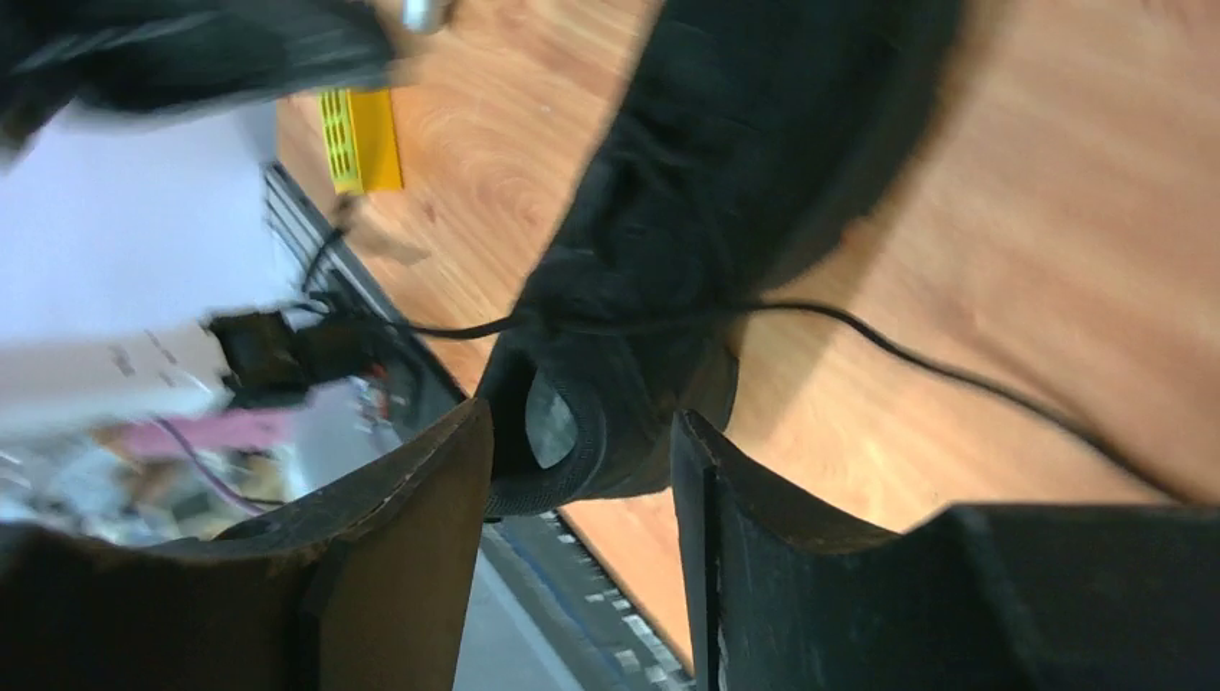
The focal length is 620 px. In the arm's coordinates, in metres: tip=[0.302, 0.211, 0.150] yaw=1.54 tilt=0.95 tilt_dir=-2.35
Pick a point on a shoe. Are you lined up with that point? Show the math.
Shoe: at (768, 125)
Spot straight below the gripper: (845, 316)
Error right in the picture ≈ 0.003 m
Error up in the picture ≈ 0.068 m
Picture right, in the arm's axes = (cos(yaw), sin(yaw)) = (cos(1.54), sin(1.54)) = (0.031, 1.000)
Picture up, in the arm's axes = (-sin(yaw), cos(yaw)) = (-1.000, 0.031)
Move = error right × picture right + error up × picture up = 0.003 × (0.031, 1.000) + 0.068 × (-1.000, 0.031) = (-0.068, 0.005) m
Target = tip + move = (0.302, 0.211) + (-0.068, 0.005) = (0.234, 0.216) m
Length of the move = √((-0.068)² + 0.005²) = 0.068 m
Lined up (within 0.02 m)? 0.068 ≥ 0.02, so no
